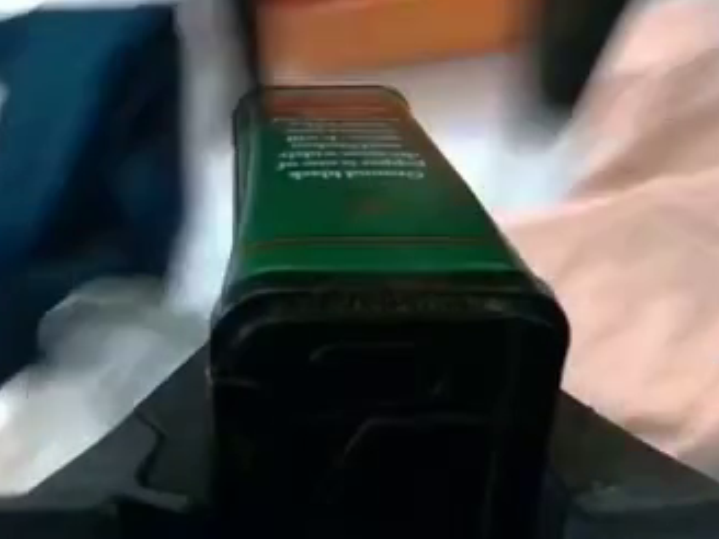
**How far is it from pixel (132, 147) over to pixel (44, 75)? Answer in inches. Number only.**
3.7

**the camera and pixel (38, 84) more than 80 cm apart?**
No.

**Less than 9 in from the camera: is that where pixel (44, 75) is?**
No.

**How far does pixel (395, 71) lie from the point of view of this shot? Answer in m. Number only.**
0.460

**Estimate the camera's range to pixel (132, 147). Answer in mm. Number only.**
418

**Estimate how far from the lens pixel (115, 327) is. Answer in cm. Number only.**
34.6

